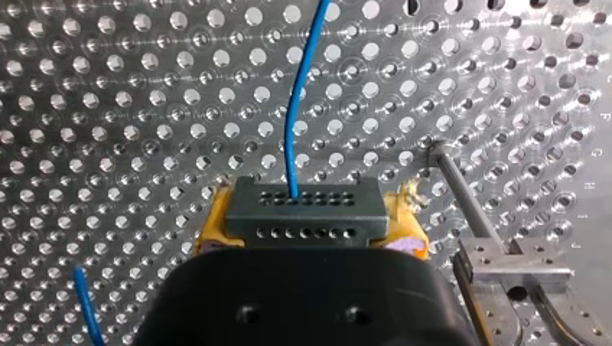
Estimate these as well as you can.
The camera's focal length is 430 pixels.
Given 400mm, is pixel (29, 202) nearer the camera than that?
Yes
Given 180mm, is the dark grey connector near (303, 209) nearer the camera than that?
Yes
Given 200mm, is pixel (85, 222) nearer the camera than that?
No
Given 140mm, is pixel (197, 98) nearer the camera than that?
No
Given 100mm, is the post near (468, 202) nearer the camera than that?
No
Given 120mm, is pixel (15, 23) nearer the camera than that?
No
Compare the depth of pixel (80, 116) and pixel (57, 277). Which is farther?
Pixel (57, 277)
